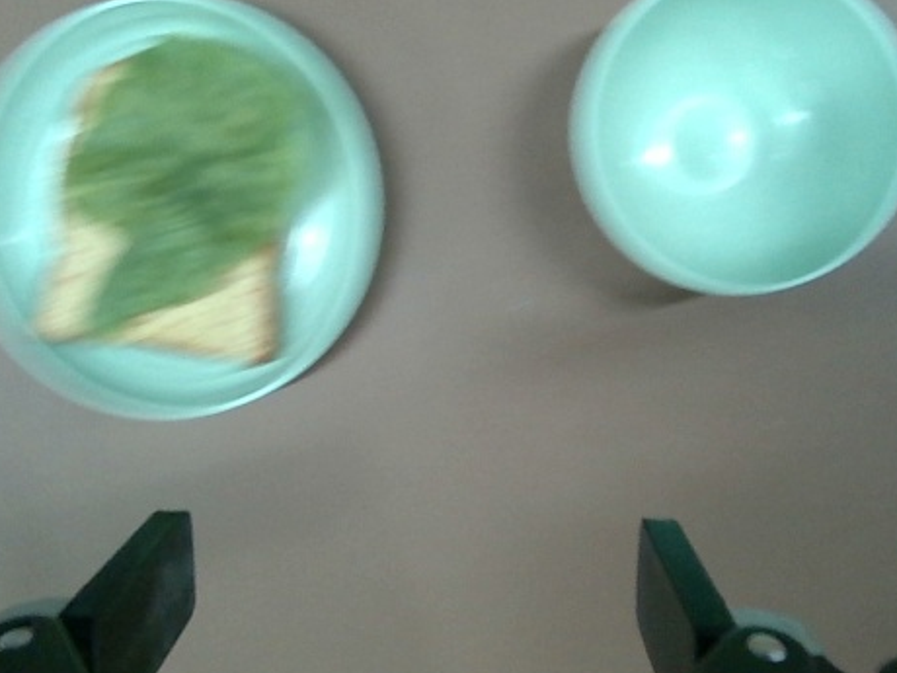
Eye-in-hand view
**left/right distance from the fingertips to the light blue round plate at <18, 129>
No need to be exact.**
left by 21 cm

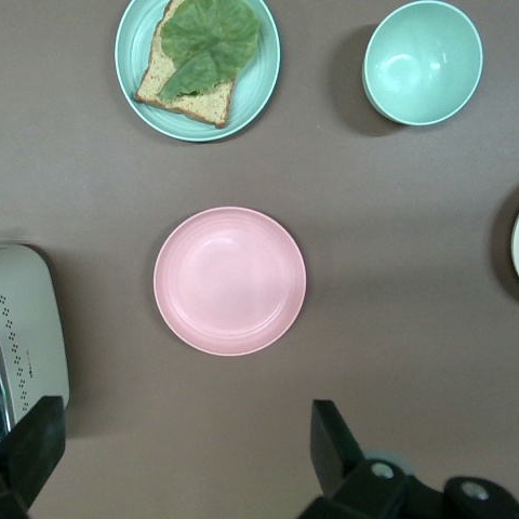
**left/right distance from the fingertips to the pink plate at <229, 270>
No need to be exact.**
right by 3 cm

